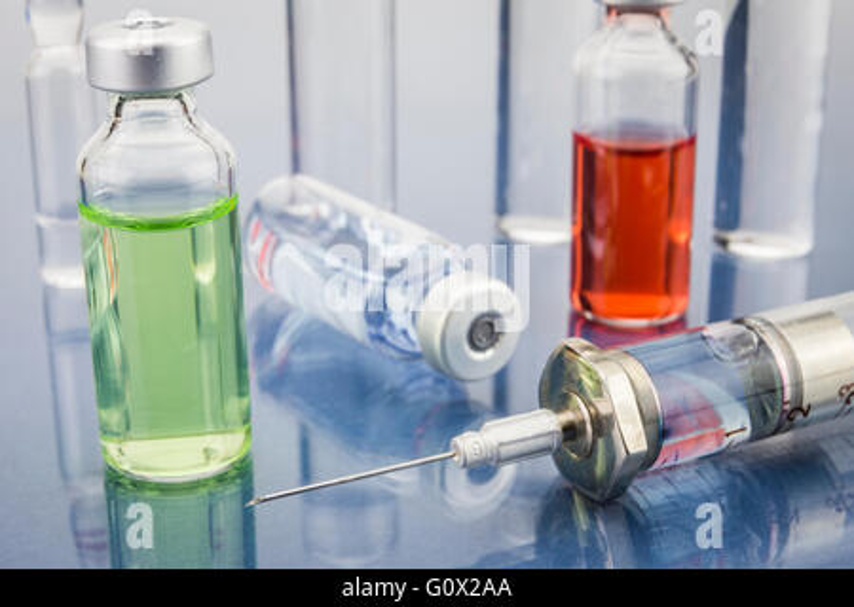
Identify whichever of the silver metal cap at (148, 54) and the point at (496, 215) lies farther from the camera.
point at (496, 215)

Guess how far the glass vial with green liquid at (162, 257) is from the lens. Give it in millimeters. Roughly is fine.
250

Say the depth of the syringe needle at (352, 478). Give it in millimeters. Roughly is fine.
248

What distance is there between the glass vial with green liquid at (162, 257) and the point at (158, 448)? Give it in millimeters. Roughly is fine.
22

Say whether the point at (323, 251) is located less than 100 millimetres from the camera that shot this. Reply YES or NO.
NO

The point at (786, 198) vs the point at (158, 448): is the first one farther from the camera? Reply YES or NO.
YES

